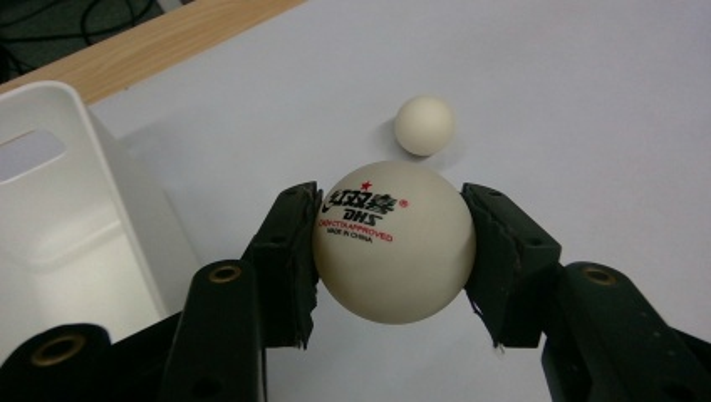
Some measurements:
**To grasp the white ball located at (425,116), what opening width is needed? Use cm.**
3.8 centimeters.

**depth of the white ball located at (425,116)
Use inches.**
9.0 inches.

